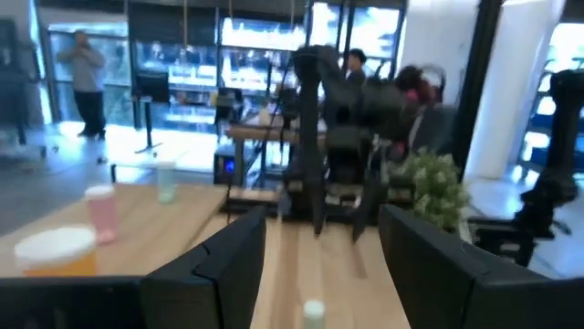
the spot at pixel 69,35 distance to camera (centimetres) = 385.4
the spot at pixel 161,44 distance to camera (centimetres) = 392.5
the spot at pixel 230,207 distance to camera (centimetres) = 76.3
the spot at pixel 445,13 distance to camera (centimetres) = 405.2
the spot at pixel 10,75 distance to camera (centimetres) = 338.6
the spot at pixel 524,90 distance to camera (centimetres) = 400.4
